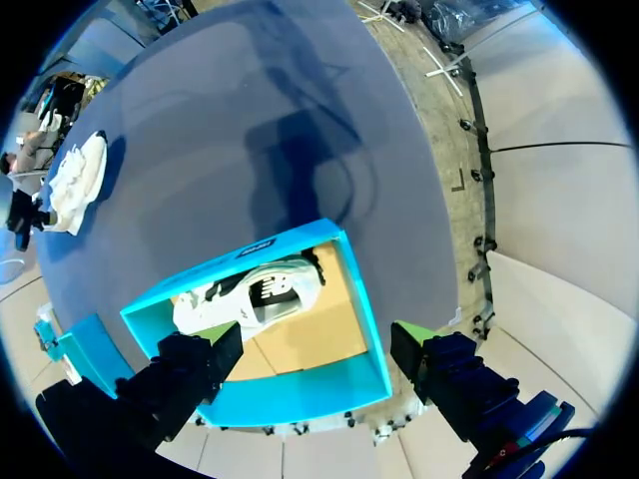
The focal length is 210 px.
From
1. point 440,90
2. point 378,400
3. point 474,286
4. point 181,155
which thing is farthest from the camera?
point 474,286

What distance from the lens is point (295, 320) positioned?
0.381 meters

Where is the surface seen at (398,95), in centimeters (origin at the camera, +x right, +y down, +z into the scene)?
(15.5, -28.6, 30.9)

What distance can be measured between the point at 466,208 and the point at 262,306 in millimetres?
1425

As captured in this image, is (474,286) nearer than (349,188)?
No

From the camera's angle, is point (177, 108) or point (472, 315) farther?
point (472, 315)

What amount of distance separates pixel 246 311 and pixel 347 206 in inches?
8.99

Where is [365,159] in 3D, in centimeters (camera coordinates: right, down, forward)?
(8.1, -14.5, 33.2)

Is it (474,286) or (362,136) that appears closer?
(362,136)

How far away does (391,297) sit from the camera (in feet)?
1.276

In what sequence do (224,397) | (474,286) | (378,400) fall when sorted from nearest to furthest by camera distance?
(378,400) < (224,397) < (474,286)

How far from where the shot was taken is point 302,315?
14.93 inches

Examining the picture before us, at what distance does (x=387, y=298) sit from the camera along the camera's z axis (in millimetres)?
389

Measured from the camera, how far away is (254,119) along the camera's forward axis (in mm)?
305

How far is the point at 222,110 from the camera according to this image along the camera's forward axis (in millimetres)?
296

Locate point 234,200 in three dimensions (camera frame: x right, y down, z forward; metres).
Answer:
(-0.142, -0.075, 0.332)

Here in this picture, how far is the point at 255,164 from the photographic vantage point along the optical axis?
0.322 metres

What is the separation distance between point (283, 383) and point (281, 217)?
0.346 m

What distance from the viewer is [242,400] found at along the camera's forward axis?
343 mm

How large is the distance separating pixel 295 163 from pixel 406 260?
268mm

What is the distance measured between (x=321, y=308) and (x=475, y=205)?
55.17 inches

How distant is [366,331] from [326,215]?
200 mm

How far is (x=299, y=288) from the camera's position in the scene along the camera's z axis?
0.791ft
